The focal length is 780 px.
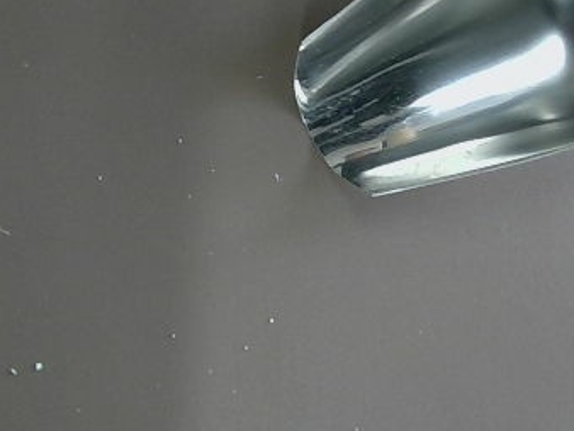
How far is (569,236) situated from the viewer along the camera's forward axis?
337 mm

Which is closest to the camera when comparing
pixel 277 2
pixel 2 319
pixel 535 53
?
pixel 535 53

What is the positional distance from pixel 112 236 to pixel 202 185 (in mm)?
44

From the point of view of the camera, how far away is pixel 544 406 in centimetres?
34.8

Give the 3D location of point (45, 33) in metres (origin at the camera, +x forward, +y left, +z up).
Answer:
(0.333, 0.102, 0.077)

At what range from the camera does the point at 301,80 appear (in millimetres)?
322

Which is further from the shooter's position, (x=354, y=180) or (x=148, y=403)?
(x=148, y=403)

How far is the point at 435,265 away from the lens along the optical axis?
1.119ft

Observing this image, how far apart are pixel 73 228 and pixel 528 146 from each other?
19.4 centimetres

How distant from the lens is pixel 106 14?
1.086ft

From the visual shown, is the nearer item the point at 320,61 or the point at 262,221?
the point at 320,61

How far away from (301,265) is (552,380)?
122 millimetres

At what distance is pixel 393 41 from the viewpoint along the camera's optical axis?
30.6 centimetres

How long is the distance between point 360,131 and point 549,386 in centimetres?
14.2

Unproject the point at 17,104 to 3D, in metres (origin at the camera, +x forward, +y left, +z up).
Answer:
(0.337, 0.113, 0.047)

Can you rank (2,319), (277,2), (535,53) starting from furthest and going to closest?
(2,319), (277,2), (535,53)

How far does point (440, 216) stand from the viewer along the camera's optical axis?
1.109 ft

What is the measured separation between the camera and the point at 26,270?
13.68 inches

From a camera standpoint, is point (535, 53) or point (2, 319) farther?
point (2, 319)

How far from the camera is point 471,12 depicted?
0.299 metres

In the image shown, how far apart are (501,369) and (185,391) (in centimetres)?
13.9

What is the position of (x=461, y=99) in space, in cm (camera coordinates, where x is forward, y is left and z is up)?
(30.9, -7.0, 4.7)
